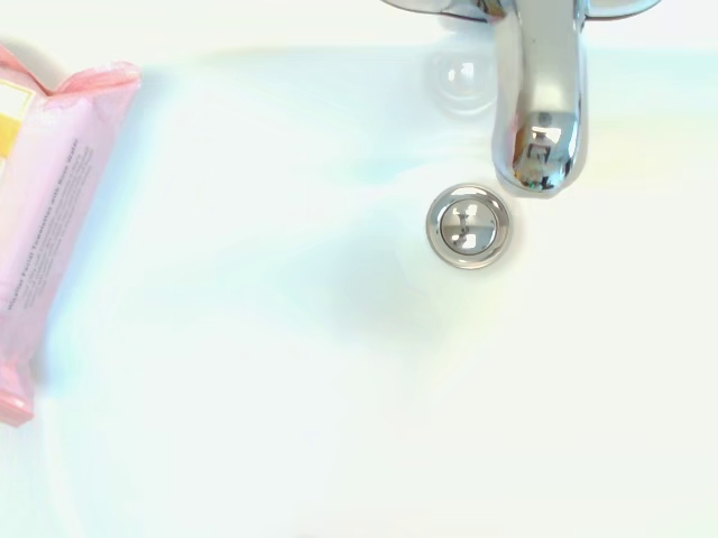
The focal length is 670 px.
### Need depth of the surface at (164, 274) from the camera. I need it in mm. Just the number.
447

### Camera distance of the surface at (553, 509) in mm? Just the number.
421

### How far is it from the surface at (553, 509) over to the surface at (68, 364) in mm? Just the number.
324

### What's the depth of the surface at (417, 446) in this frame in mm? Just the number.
429

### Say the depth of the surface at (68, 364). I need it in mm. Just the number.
445

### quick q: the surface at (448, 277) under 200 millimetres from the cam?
no

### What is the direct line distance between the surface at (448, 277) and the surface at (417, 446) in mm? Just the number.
110

